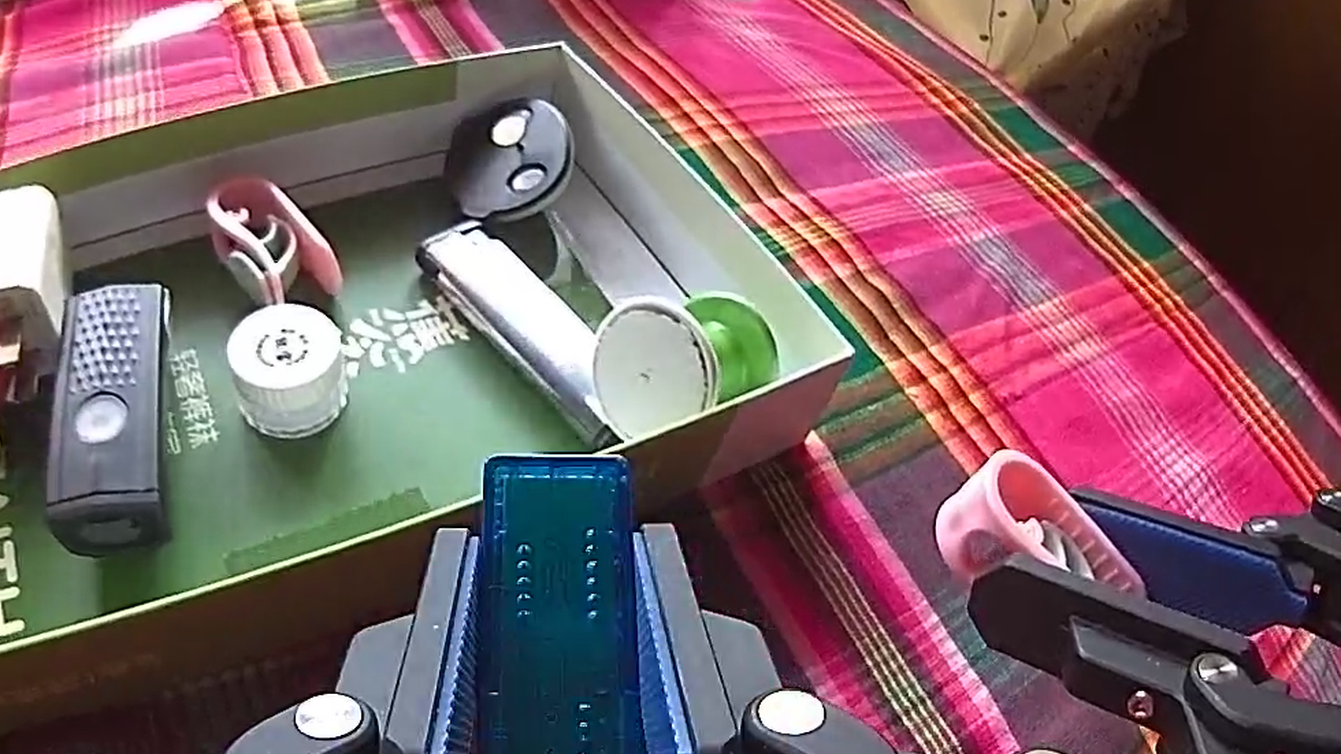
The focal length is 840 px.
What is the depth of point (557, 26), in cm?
35.7
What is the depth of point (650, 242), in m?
0.252
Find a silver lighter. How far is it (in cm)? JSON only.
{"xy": [506, 337], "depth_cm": 21.2}
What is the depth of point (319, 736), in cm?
7.5
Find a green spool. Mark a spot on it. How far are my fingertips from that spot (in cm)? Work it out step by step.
Where the fingertips would meet: pixel (544, 555), depth ≈ 13.1 cm
Green spool: pixel (686, 355), depth ≈ 17.6 cm
Forward = object depth − fingertip depth = 17.6 − 13.1 = 4.5 cm
Right of the fingertips ≈ 3.0 cm
Down from the fingertips ≈ -3.1 cm
Total distance = √(forward² + right² + down²) = √(4.5² + 3.0² + (-3.1)²) = 6.2 cm
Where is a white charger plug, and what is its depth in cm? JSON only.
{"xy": [17, 266], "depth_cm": 17.7}
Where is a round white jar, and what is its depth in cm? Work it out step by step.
Location: (282, 370)
Edges: (274, 304), (304, 439)
Apparent span = √((304 − 274)² + (439 − 304)²) = 138 px
Actual span ≈ 3.3 cm
Depth = focal length × actual span ÷ apparent span = 840 × 3.3 ÷ 138 = 20.1 cm
